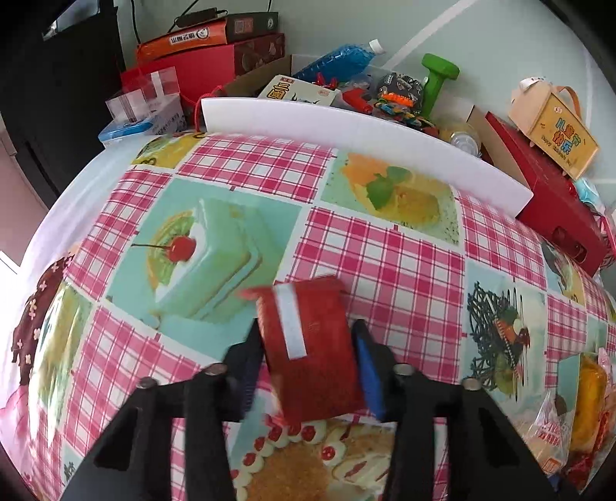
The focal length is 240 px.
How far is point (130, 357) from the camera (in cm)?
10.9
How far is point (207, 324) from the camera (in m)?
0.126
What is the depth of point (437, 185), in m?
0.188
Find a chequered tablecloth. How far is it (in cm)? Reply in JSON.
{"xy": [385, 262], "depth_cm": 15.0}
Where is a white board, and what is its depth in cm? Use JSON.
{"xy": [347, 127], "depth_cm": 20.0}
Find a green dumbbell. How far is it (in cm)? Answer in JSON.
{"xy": [435, 81], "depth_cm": 29.0}
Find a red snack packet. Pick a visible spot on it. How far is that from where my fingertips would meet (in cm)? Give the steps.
Where the fingertips would meet: pixel (306, 326), depth ≈ 13.1 cm
Red snack packet: pixel (312, 355), depth ≈ 9.9 cm
Ahead = object depth − fingertip depth = 9.9 − 13.1 = -3.2 cm
Right of the fingertips ≈ 0.3 cm
Down from the fingertips ≈ 0.5 cm
Total distance = √(ahead² + right² + down²) = √((-3.2)² + 0.3² + 0.5²) = 3.3 cm
